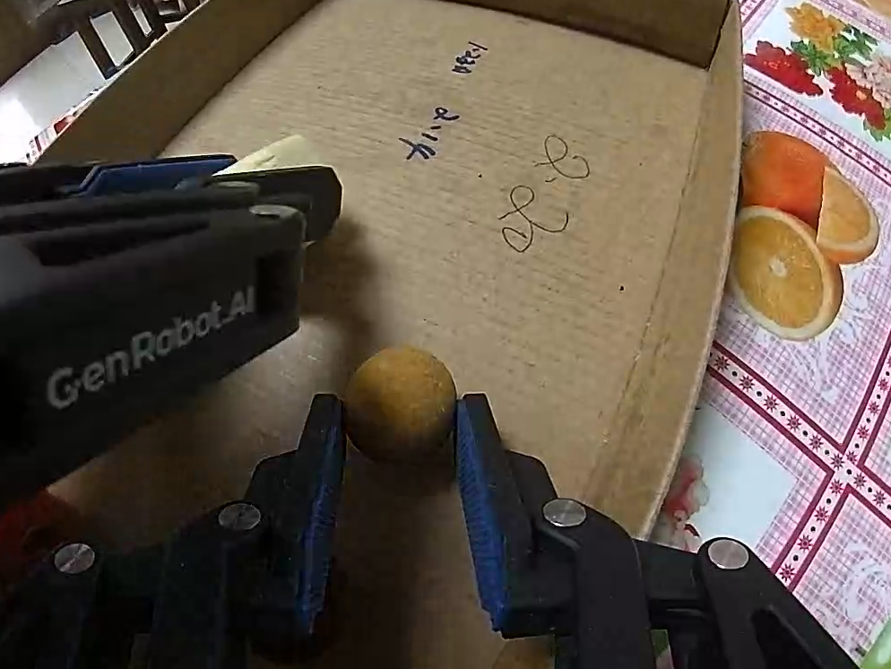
[INFO] the small brown round fruit @ (402,390) physical width (centimeters): 2
